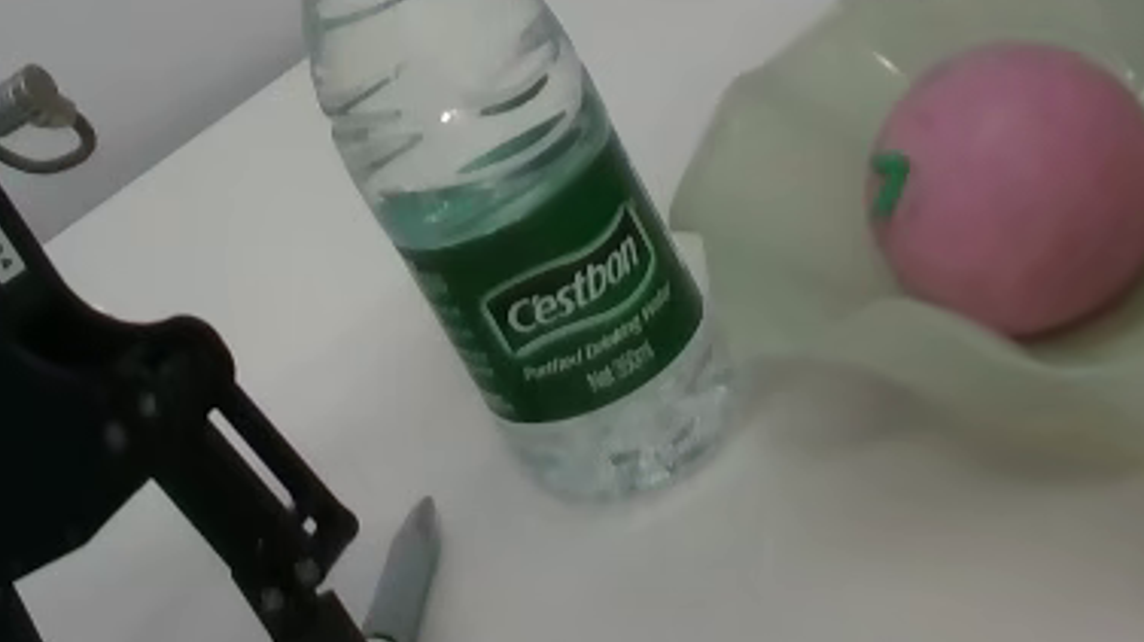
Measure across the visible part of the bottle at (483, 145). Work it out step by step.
Physical size ≈ 5.7 cm
Edge pixels: (373, 208), (590, 86)
Apparent size = √((590 - 373)² + (208 - 86)²) = 249 px
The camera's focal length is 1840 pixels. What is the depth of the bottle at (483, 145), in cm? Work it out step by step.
Depth = focal length × physical size / apparent size = 1840 × 5.7 / 249 = 42.1 cm
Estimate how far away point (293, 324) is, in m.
0.634
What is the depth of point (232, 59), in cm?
87.6
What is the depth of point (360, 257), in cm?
65.2
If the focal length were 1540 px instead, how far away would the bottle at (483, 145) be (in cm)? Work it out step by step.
Depth = focal length × physical size / apparent size = 1540 × 5.7 / 249 = 35.3 cm
